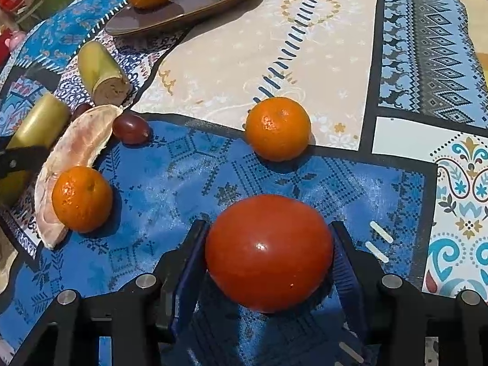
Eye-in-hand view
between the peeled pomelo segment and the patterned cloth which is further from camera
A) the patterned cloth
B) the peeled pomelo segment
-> A) the patterned cloth
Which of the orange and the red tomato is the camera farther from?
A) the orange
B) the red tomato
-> A) the orange
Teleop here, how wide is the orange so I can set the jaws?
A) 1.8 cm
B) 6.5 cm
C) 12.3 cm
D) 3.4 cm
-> D) 3.4 cm
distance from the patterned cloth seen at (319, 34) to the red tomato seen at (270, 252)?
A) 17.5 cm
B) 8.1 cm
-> A) 17.5 cm
